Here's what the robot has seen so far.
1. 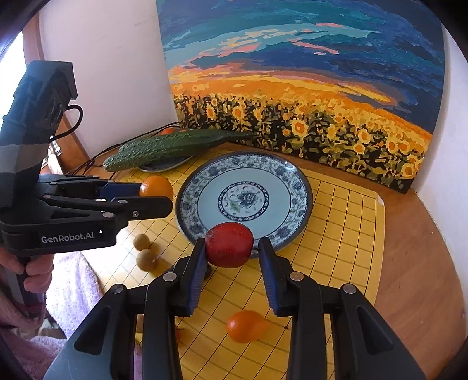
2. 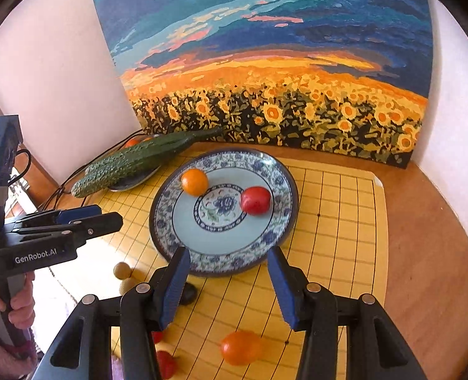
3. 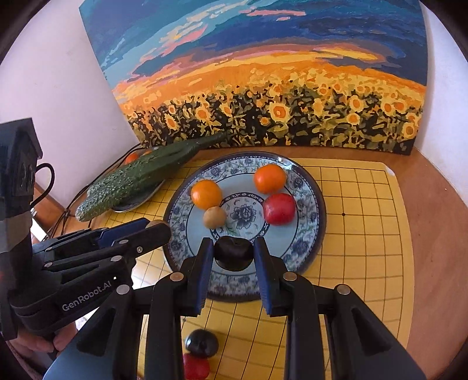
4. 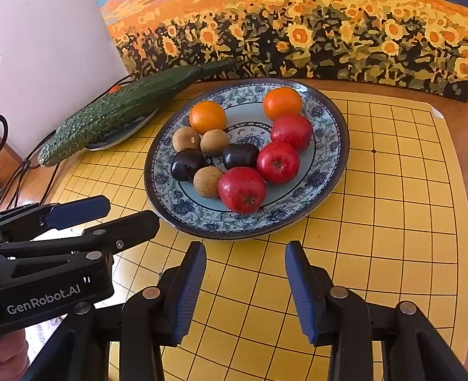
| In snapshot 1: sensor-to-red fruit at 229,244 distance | 10.3 centimeters |
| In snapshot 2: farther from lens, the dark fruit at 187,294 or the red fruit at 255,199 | the red fruit |
